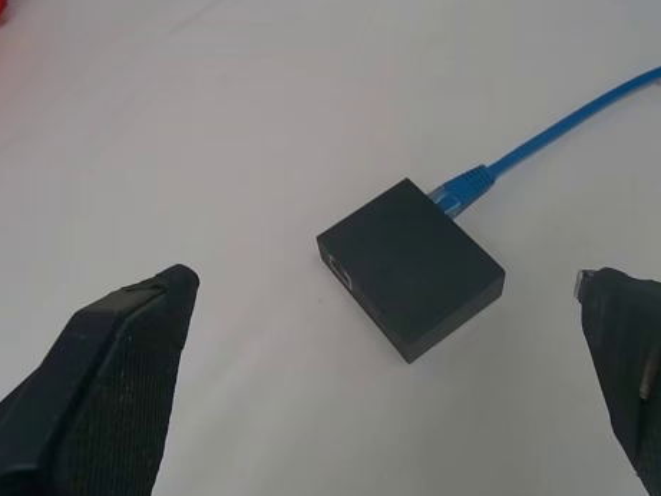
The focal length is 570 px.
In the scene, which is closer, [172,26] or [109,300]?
[109,300]

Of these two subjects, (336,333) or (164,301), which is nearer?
(164,301)

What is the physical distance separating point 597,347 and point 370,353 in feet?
0.352

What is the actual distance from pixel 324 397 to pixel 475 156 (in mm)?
115

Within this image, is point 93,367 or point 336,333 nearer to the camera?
point 93,367

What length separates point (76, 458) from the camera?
61mm

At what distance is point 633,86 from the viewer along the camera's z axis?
0.234m

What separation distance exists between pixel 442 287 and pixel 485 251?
20mm

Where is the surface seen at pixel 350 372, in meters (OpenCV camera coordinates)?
(0.007, 0.042, 0.193)

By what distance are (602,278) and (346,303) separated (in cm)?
12.3

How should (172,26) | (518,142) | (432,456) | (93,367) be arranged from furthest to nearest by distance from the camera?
(172,26) > (518,142) > (432,456) > (93,367)

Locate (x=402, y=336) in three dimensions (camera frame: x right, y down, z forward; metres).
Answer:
(0.023, 0.028, 0.178)

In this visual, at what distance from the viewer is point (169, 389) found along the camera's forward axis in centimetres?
9.0

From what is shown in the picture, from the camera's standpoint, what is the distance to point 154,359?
0.083 meters

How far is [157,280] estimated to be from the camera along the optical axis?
0.309 feet

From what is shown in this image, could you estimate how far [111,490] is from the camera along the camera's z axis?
0.225ft

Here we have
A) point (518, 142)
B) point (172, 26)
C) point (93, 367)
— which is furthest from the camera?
point (172, 26)

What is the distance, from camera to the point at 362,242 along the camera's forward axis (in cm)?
19.8

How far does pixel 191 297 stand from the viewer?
101 millimetres

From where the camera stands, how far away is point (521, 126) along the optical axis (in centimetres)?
23.4

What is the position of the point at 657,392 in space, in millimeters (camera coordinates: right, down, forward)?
(44, 19, 75)

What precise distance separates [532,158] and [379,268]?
0.276 ft
